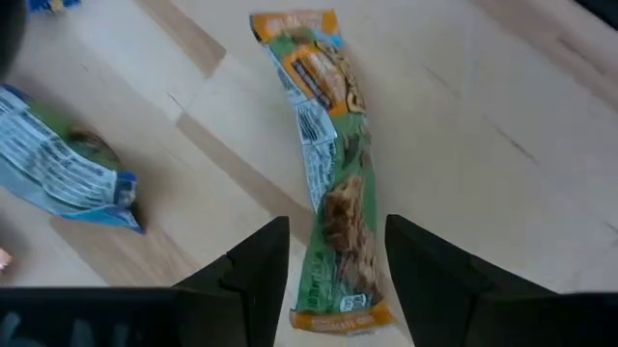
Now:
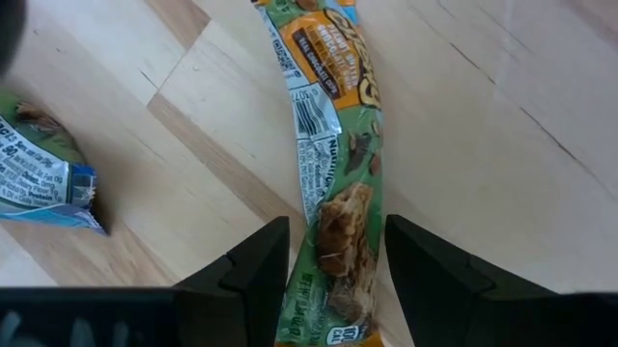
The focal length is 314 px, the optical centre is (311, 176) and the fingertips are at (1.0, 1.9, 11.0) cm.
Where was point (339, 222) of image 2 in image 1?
[340, 207]
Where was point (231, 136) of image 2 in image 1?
[246, 146]
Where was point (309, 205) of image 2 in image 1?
[316, 198]
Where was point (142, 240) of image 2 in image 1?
[171, 237]
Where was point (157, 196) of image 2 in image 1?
[185, 199]
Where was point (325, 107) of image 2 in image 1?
[322, 117]
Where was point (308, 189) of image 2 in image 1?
[314, 185]
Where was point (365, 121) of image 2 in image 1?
[354, 125]
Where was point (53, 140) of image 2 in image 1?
[101, 154]
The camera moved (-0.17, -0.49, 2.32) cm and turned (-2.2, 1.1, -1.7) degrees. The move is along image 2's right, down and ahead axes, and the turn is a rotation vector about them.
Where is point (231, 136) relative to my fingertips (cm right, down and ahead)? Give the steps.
Match in image 1: (246, 146)
Lens distortion: small
Corrected for the turn = (246, 146) rotated by (2.2, -1.1, 1.7) degrees = (240, 132)
Parallax in x = 240 − 231 = 9 px, too small to triangulate
Depth ≈ 11.8 cm
Right of the camera = (x − centre x) × depth ÷ focal length = (231 − 311) × 11.8 ÷ 314 = -3.0 cm
Down from the camera = (y − centre y) × depth ÷ focal length = (136 − 176) × 11.8 ÷ 314 = -1.5 cm
Offset = (right, down, depth) − fingertips = (-3.0, -1.5, 11.8) − (1.0, 1.9, 11.0) = (-4.0, -3.4, 0.8) cm
Is that point where the fingertips would close? no
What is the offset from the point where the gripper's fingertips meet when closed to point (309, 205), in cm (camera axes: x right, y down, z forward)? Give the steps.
Match in image 1: (316, 198)
Lens distortion: small
Corrected for the turn = (316, 198) rotated by (2.2, -1.1, 1.7) degrees = (309, 186)
Parallax in y = 186 − 205 = -19 px
Pixels from centre = 186 − 176 = 10 px
Depth = (focal length × move down − pixels from centre × move ahead) ÷ parallax = (314 × (-0.49) − 10 × 2.32) ÷ (-19) = (-153.86 − 23.2) ÷ (-19) = -177.06 ÷ (-19) = 9.3 cm
Right of the camera = (x − centre x) × depth ÷ focal length = (309 − 311) × 9.3 ÷ 314 = -0.1 cm
Down from the camera = (y − centre y) × depth ÷ focal length = (205 − 176) × 9.3 ÷ 314 = 0.9 cm
Offset = (right, down, depth) − fingertips = (-0.1, 0.9, 9.3) − (1.0, 1.9, 11.0) = (-1.1, -1.0, -1.7) cm
Is that point where the fingertips would close? maybe
